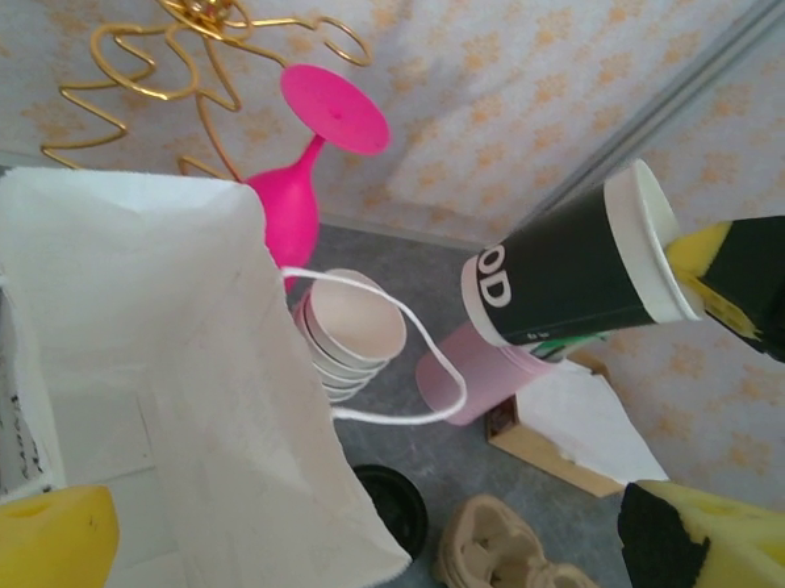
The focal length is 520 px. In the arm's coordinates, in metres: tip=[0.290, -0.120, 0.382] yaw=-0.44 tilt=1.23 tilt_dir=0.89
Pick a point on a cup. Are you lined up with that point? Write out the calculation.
Cup: pixel (575, 270)
Going straight down, the gripper lands: below the image
Error right in the image ≈ 0.142 m
Error up in the image ≈ 0.156 m
Image right, in the arm's axes = (cos(yaw), sin(yaw)) = (cos(-0.44), sin(-0.44)) = (0.905, -0.426)
Image up, in the arm's axes = (-sin(yaw), cos(yaw)) = (0.426, 0.905)
Move = error right · image right + error up · image up = 0.142 · (0.905, -0.426) + 0.156 · (0.426, 0.905) = (0.195, 0.081) m
Target = tip + move = (0.290, -0.120) + (0.195, 0.081) = (0.485, -0.039) m
Distance to move = √(0.195² + 0.081²) = 0.211 m
Lined up (within 0.02 m)? 0.211 ≥ 0.02, so no
